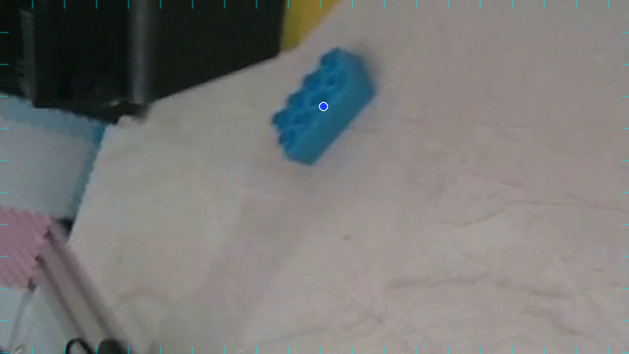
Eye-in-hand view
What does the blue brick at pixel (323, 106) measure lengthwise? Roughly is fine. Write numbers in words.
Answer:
seven centimetres
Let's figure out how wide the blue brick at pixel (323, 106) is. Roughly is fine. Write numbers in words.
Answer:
four centimetres
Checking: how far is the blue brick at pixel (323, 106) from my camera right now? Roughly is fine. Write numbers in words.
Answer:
thirty-eight centimetres
